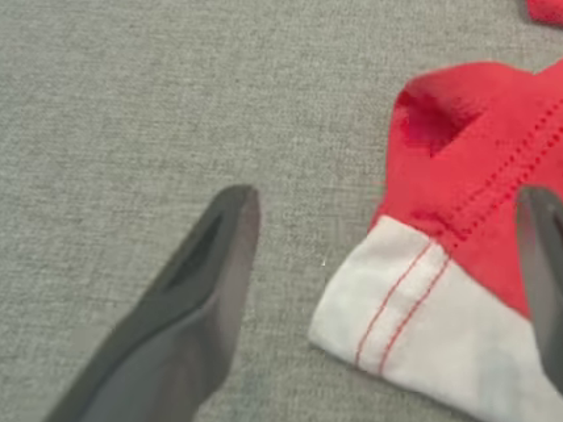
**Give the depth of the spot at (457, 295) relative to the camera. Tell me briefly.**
13.5 centimeters.

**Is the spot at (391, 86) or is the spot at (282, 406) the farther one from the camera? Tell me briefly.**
The spot at (391, 86) is the farther one.

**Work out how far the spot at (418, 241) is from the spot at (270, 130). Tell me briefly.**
That's roughly 5.9 centimeters.

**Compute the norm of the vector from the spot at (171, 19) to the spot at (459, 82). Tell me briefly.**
It's about 10.7 centimeters.

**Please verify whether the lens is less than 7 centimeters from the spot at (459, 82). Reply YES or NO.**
NO

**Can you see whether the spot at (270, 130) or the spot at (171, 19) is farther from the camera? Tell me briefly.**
The spot at (171, 19) lies farther out.

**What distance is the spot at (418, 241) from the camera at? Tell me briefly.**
I'd estimate 14.2 centimeters.

